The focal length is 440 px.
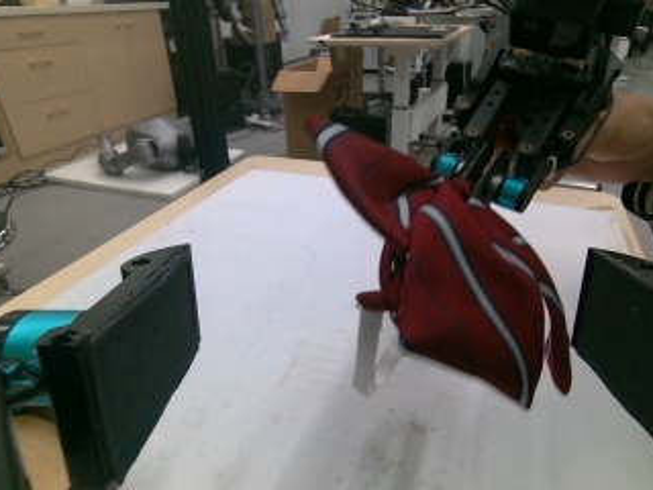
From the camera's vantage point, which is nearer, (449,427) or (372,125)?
(449,427)

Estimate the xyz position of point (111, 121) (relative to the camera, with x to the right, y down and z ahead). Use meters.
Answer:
(-1.447, -0.832, 3.017)

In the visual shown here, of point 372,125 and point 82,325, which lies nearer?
point 82,325

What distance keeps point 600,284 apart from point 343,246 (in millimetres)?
392

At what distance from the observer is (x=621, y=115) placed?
259 millimetres

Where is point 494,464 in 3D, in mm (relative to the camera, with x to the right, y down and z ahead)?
(97, 127, 251)

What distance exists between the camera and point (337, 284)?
0.413m

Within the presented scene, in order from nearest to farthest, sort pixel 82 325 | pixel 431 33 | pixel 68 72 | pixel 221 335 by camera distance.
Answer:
pixel 82 325
pixel 221 335
pixel 431 33
pixel 68 72

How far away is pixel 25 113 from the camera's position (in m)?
2.493

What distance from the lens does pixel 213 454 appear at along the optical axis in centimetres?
26.6

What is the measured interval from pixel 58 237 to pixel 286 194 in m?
1.713

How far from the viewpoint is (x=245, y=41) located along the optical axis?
3.485m

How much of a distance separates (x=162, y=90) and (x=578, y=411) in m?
3.629

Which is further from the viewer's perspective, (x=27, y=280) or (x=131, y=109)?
(x=131, y=109)

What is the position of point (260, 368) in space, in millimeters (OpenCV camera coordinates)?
(-48, 90, 325)

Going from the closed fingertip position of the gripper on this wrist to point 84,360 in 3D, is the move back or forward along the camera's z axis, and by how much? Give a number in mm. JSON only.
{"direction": "back", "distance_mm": 54}

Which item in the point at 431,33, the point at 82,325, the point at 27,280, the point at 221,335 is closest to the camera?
the point at 82,325

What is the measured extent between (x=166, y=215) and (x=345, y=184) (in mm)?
500

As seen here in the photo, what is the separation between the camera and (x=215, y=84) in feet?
4.622

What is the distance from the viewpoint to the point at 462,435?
268mm

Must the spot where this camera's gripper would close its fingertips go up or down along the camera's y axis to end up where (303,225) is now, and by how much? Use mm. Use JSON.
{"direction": "up", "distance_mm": 30}

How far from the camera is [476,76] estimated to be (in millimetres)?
257

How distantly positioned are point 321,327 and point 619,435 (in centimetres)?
21.3

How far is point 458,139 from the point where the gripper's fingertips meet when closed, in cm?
15.8

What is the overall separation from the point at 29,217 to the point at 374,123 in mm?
1689

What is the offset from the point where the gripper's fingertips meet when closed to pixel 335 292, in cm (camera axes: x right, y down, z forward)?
(-0.5, 3.6, 29.0)

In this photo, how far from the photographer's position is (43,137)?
2.610 meters
